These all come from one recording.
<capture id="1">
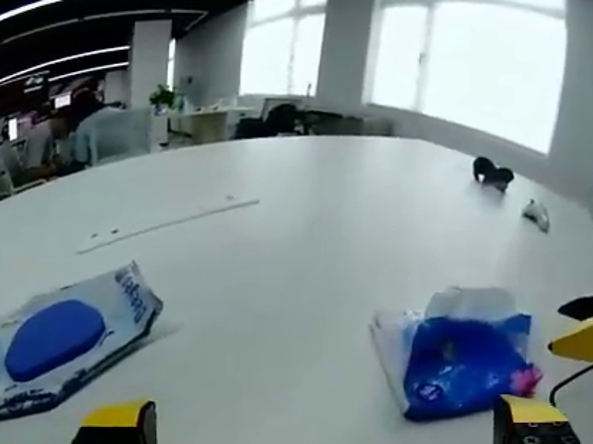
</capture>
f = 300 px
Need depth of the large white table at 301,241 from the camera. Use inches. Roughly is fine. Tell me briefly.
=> 15 inches, roughly.
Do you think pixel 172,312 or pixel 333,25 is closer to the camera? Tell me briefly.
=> Should be pixel 172,312.
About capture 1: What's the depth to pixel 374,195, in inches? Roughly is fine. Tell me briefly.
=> About 23 inches.
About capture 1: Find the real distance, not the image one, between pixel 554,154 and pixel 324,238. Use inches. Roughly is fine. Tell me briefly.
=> Close to 84 inches.
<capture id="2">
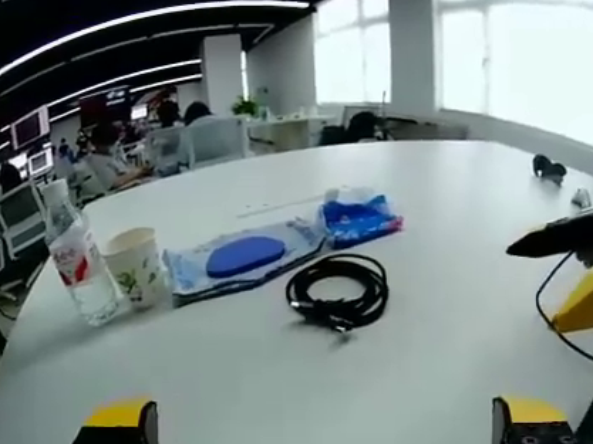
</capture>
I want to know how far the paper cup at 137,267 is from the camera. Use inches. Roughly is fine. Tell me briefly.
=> About 12 inches from the camera.
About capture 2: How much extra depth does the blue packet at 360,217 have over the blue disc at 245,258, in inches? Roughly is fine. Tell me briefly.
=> The blue packet at 360,217 sits 3 inches further back.
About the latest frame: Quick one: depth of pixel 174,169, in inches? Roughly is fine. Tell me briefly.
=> 87 inches from the camera.
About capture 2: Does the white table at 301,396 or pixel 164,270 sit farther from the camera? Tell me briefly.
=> I'd go with pixel 164,270.
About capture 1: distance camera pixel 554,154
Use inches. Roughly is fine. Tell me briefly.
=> Roughly 59 inches from the viewpoint.
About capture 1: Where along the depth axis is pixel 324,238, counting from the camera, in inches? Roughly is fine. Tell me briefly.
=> 15 inches from the camera.
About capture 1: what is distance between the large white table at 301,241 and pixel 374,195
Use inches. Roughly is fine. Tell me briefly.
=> Close to 10 inches.
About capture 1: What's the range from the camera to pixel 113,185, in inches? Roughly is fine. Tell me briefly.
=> I'd say 23 inches.
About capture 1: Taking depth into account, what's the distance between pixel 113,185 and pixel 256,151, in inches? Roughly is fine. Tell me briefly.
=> Approximately 17 inches.
